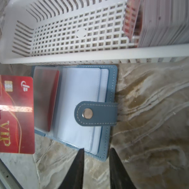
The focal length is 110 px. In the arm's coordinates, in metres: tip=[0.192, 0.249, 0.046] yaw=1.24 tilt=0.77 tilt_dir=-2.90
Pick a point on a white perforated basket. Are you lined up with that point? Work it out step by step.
White perforated basket: pixel (95, 56)
Going straight down, the gripper lands at: (106, 145)
Offset right in the image: about 0.006 m (measured in the arm's xy plane; from this camera angle, the point appears left of the landing spot)
Offset up in the image: about 0.080 m
Image right, in the arm's axes = (cos(yaw), sin(yaw)) = (cos(1.24), sin(1.24)) = (0.325, 0.946)
Image up, in the arm's axes = (-sin(yaw), cos(yaw)) = (-0.946, 0.325)
Move = offset right * image right + offset up * image up = 0.006 * (0.325, 0.946) + 0.080 * (-0.946, 0.325) = (-0.074, 0.032) m
Goal = tip + move = (0.192, 0.249) + (-0.074, 0.032) = (0.118, 0.281) m
Length of the move = sqrt((-0.074)^2 + 0.032^2) = 0.081 m
Lined up (within 0.02 m)? 0.081 >= 0.02, so no
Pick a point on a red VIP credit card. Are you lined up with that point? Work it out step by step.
Red VIP credit card: pixel (10, 114)
Going straight down, the gripper lands at: (106, 145)
Offset right in the image: about -0.098 m
Offset up in the image: about 0.033 m
Image right, in the arm's axes = (cos(yaw), sin(yaw)) = (cos(1.24), sin(1.24)) = (0.325, 0.946)
Image up, in the arm's axes = (-sin(yaw), cos(yaw)) = (-0.946, 0.325)
Move = offset right * image right + offset up * image up = -0.098 * (0.325, 0.946) + 0.033 * (-0.946, 0.325) = (-0.063, -0.082) m
Goal = tip + move = (0.192, 0.249) + (-0.063, -0.082) = (0.129, 0.167) m
Length of the move = sqrt((-0.063)^2 + (-0.082)^2) = 0.103 m
Lined up (within 0.02 m)? 0.103 >= 0.02, so no
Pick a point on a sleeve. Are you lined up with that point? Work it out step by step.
Sleeve: pixel (45, 98)
Going straight down, the gripper lands at: (106, 145)
Offset right in the image: about -0.095 m
Offset up in the image: about 0.055 m
Image right, in the arm's axes = (cos(yaw), sin(yaw)) = (cos(1.24), sin(1.24)) = (0.325, 0.946)
Image up, in the arm's axes = (-sin(yaw), cos(yaw)) = (-0.946, 0.325)
Move = offset right * image right + offset up * image up = -0.095 * (0.325, 0.946) + 0.055 * (-0.946, 0.325) = (-0.083, -0.072) m
Goal = tip + move = (0.192, 0.249) + (-0.083, -0.072) = (0.109, 0.177) m
Length of the move = sqrt((-0.083)^2 + (-0.072)^2) = 0.110 m
Lined up (within 0.02 m)? 0.110 >= 0.02, so no
